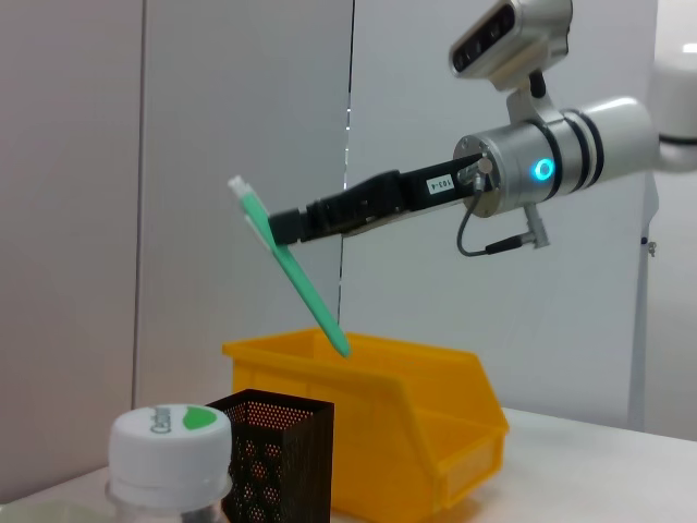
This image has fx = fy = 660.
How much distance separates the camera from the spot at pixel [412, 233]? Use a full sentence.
From the lens, the spot at pixel [412, 233] is about 945 millimetres away.
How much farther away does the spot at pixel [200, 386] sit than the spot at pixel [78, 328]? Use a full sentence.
Subtracting the depth of the spot at pixel [78, 328] from that of the spot at pixel [200, 386] gives 145 millimetres.
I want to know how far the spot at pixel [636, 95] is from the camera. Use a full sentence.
Relative to the camera, the spot at pixel [636, 95] sits at a depth of 825 millimetres.
